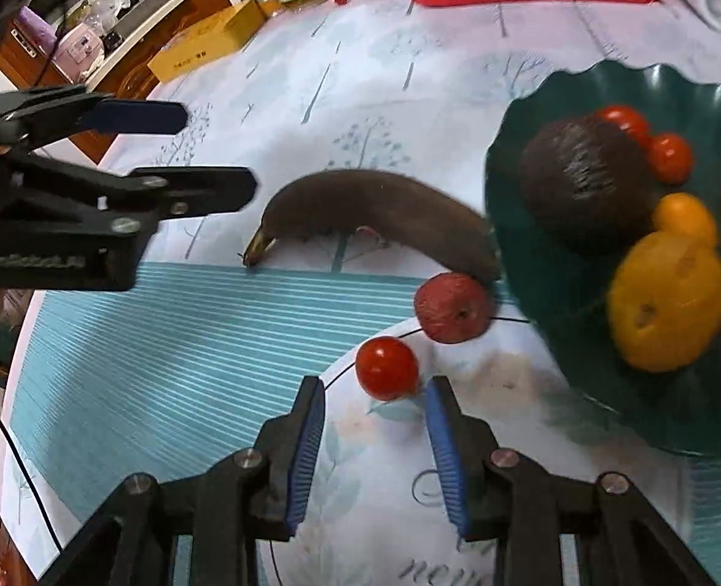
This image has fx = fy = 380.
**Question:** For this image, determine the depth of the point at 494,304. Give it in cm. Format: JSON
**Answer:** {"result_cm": 16.3}

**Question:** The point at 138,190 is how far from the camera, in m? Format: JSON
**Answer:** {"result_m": 0.098}

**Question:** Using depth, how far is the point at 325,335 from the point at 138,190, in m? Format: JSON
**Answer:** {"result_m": 0.119}

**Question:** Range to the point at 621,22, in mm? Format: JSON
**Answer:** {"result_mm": 224}

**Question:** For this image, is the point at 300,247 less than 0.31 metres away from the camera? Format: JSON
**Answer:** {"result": true}

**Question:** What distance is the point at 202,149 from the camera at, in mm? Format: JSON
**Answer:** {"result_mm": 321}

